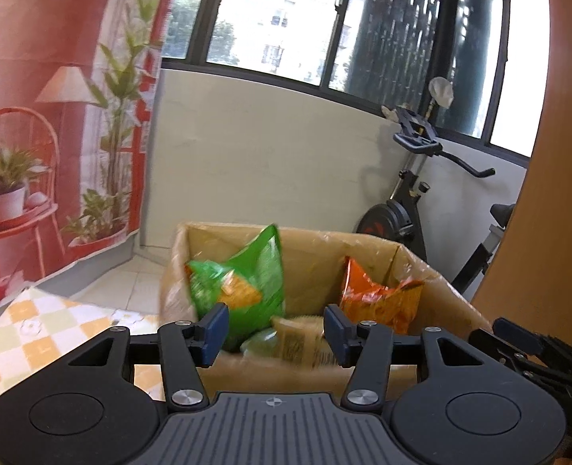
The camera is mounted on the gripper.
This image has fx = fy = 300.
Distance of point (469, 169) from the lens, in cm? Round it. 122
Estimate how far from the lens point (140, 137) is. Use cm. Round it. 115
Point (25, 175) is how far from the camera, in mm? 638
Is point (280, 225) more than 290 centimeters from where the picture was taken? No
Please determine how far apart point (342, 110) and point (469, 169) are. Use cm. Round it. 76
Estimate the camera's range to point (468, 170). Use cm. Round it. 123
